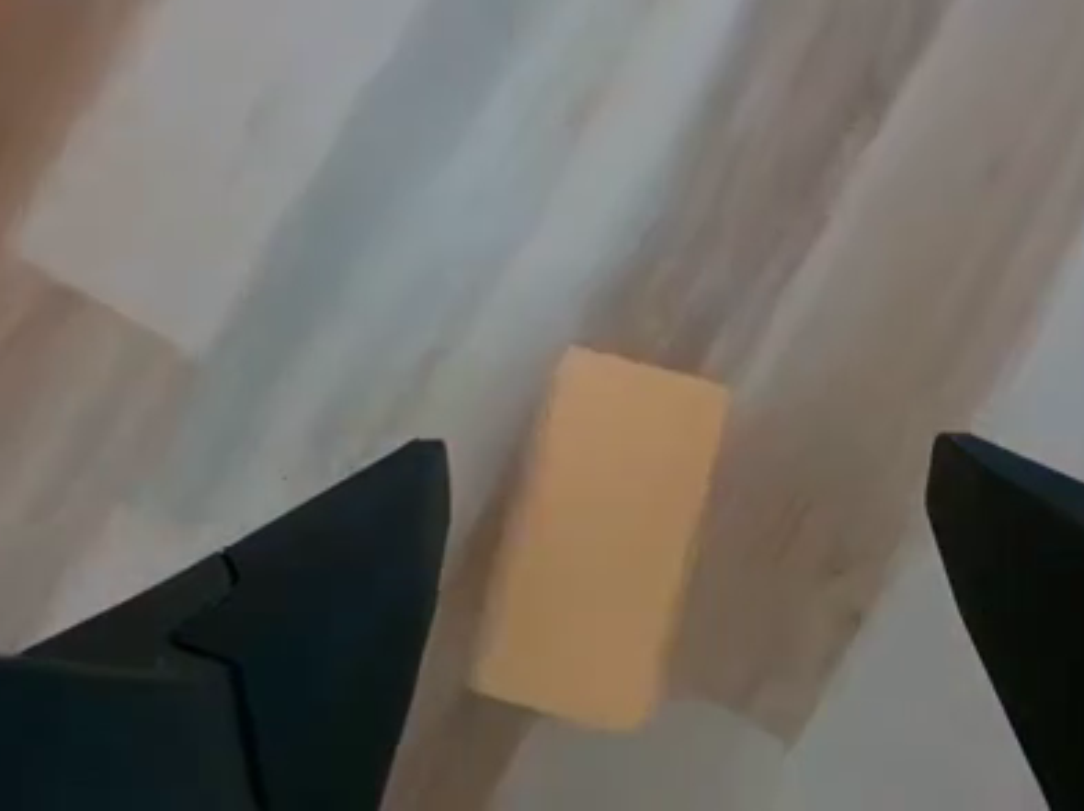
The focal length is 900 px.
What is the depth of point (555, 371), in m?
0.165
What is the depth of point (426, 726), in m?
0.164
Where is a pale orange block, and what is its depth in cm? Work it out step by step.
Position in the image: (602, 539)
Endpoints: (553, 716), (639, 362)
Size in the image = √((639 − 553)² + (716 − 362)²) = 364 px
Actual size ≈ 6.3 cm
Distance from the camera = focal length × actual size / size in the image = 900 × 6.3 / 364 = 15.6 cm
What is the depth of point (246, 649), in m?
0.061
